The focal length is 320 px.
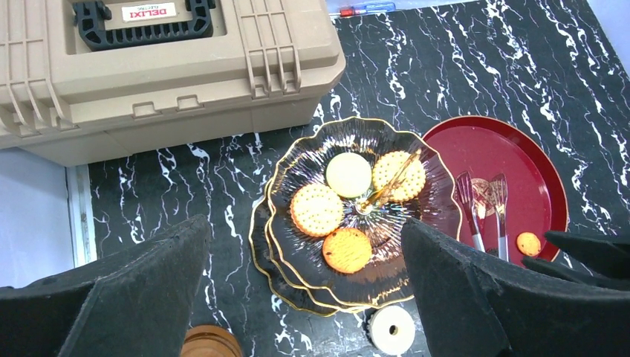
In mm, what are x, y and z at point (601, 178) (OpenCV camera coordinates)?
(575, -5, 624)

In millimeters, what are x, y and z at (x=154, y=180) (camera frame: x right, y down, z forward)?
(-254, -2, 524)

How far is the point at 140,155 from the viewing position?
0.53 m

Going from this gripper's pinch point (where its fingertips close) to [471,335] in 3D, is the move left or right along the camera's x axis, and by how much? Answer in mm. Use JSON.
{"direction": "right", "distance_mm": 46}

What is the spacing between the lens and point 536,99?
2.153 ft

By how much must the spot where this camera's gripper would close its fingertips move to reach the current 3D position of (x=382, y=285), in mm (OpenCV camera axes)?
(64, 69, 118)

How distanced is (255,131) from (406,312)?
0.38 meters

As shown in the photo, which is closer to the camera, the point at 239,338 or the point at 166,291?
the point at 166,291

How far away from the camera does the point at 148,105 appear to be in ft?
1.20

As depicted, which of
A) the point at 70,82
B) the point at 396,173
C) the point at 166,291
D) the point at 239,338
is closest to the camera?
the point at 166,291

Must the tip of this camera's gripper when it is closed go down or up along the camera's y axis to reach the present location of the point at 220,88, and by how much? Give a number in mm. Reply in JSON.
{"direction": "up", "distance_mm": 126}

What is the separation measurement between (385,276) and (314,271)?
0.06 meters

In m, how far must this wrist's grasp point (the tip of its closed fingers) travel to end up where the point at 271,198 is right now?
0.14

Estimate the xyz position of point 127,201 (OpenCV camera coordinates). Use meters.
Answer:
(-0.291, 0.031, 0.511)

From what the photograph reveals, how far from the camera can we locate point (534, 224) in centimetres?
57.8

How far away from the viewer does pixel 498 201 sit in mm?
582

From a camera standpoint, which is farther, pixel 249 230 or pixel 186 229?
pixel 249 230

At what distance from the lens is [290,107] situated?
0.48m

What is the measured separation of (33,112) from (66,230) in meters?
0.24

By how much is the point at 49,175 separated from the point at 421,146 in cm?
54.6

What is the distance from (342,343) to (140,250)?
465mm

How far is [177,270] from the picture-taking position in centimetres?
11.4

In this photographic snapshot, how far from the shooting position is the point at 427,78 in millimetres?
640

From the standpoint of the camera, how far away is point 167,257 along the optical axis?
0.348 ft

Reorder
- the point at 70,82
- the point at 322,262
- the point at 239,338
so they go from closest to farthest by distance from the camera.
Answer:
the point at 322,262, the point at 70,82, the point at 239,338

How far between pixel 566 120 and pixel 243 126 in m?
0.65

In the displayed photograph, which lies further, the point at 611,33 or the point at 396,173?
the point at 611,33
